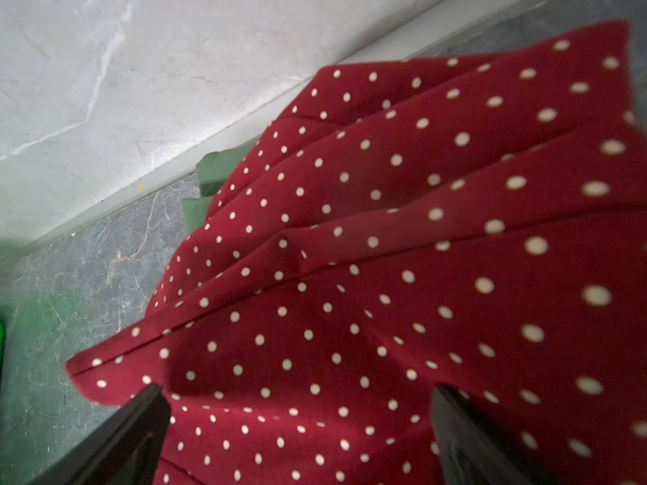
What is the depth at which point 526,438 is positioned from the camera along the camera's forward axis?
77mm

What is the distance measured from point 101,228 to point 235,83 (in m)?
0.21

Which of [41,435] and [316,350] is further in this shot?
[41,435]

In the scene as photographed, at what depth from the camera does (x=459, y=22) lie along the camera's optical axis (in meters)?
0.14

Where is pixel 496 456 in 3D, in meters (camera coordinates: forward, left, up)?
(0.068, -0.040, -0.047)

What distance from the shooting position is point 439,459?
0.303 feet

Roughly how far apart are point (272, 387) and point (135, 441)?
0.144 ft

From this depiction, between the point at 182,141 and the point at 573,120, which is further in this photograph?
the point at 182,141

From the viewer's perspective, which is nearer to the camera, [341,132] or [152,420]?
[152,420]

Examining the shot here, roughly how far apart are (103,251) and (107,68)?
17.8cm

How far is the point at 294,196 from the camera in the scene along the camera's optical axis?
0.376 ft

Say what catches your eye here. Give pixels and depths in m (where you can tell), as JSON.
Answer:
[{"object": "red polka-dot skirt", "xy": [390, 273]}, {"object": "dark green skirt", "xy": [213, 172], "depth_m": 0.180}]

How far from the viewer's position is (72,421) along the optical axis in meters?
0.26

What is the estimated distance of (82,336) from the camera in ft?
0.86

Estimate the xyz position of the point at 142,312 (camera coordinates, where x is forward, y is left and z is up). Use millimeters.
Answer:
(218, 154, -55)

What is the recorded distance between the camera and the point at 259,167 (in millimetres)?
133

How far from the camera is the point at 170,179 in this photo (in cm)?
22.0
